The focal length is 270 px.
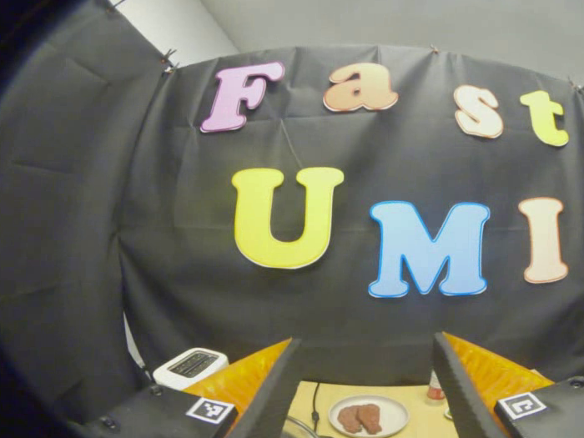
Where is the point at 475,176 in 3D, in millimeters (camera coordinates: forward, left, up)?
(599, -498, 140)

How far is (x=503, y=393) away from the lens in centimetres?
4.9

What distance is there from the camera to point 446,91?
2.062 feet

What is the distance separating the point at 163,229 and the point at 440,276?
35.03 inches

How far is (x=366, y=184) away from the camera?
27.02 inches

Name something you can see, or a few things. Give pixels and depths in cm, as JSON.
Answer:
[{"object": "plate", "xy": [370, 418], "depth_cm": 46.4}]

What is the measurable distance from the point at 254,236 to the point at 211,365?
42.0cm

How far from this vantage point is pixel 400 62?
2.243 feet

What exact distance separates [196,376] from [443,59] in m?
1.254

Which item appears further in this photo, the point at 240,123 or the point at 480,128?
the point at 240,123

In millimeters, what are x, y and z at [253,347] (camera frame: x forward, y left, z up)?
(775, 151, -465)

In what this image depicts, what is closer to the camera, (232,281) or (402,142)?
(402,142)

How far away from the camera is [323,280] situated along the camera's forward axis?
707 millimetres

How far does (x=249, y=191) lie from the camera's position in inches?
30.04

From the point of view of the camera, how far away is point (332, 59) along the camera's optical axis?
75.0cm

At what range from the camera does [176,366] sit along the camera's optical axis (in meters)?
0.525

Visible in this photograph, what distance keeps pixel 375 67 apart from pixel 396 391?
1.157m
